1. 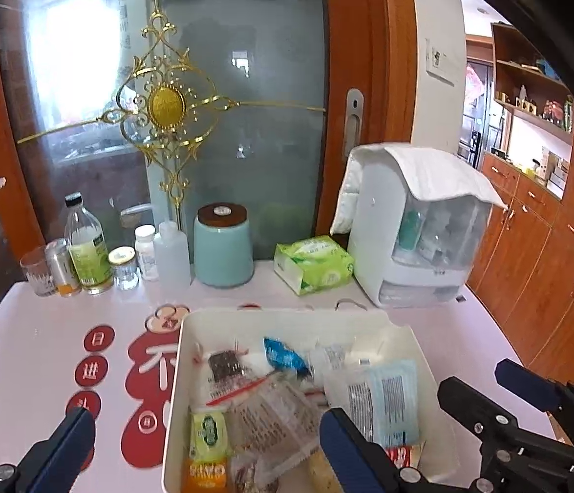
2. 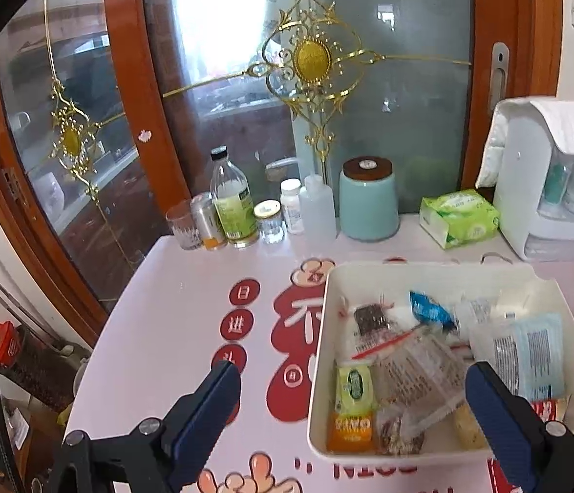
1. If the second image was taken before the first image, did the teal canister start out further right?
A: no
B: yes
B
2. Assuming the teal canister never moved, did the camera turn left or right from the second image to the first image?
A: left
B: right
B
